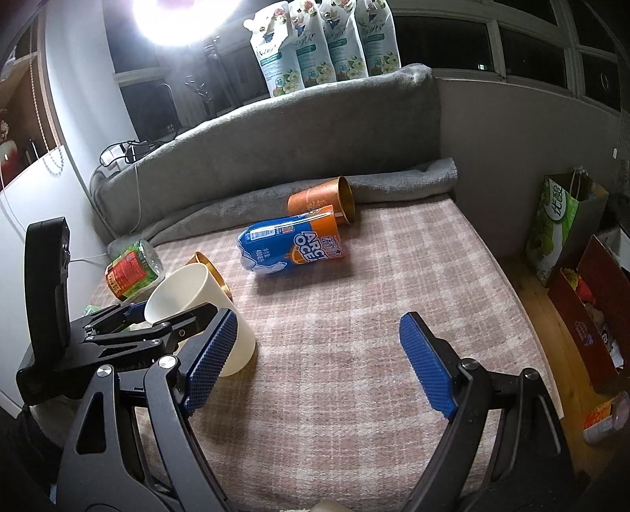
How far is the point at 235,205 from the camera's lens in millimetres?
427

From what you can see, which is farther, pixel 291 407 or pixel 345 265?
pixel 345 265

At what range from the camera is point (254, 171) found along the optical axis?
1.380 feet

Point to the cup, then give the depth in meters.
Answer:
[214,295], 0.180 meters

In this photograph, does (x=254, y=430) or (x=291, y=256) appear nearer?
(x=254, y=430)

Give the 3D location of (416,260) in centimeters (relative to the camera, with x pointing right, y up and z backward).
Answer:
(11.9, -1.3, -27.3)

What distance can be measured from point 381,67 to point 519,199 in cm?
41.1

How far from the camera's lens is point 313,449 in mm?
144

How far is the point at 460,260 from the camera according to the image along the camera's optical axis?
0.825 ft

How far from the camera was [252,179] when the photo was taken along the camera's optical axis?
1.413ft

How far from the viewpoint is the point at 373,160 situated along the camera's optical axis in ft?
1.284

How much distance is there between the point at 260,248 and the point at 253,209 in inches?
6.45

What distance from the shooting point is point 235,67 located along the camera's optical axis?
90.5 centimetres

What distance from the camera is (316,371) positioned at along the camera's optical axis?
20.1 centimetres

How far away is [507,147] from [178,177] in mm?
668

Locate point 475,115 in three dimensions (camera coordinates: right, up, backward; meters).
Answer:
(0.276, 0.232, -0.308)

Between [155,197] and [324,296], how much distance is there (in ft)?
1.513

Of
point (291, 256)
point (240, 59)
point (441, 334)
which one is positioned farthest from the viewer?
point (240, 59)
